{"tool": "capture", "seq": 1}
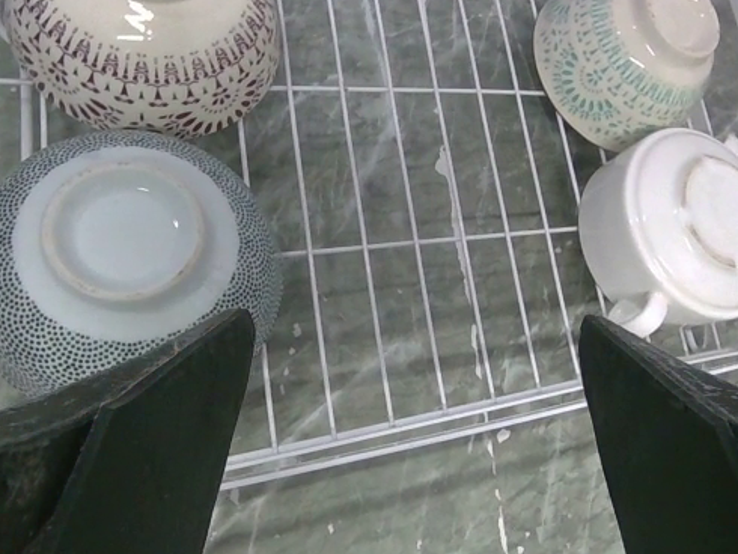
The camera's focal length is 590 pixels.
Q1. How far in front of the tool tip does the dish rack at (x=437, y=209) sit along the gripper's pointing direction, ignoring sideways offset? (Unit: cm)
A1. 16.5 cm along the approach axis.

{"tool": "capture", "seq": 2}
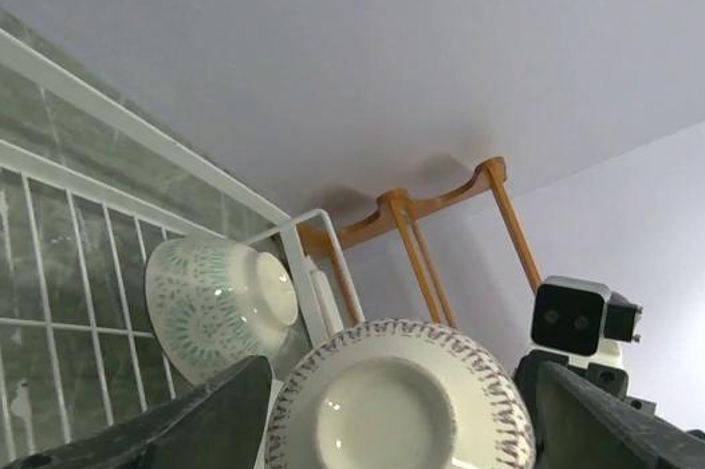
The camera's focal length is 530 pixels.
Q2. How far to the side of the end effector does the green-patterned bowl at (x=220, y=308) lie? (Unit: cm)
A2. Maybe 11.7 cm to the left.

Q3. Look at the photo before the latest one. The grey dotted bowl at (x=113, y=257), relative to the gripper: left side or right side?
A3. Hmm, left.

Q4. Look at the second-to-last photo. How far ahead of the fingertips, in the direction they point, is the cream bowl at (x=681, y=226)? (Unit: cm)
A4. The cream bowl at (x=681, y=226): 11.6 cm.

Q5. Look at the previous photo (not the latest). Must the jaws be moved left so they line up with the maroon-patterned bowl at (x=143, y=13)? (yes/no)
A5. Yes.

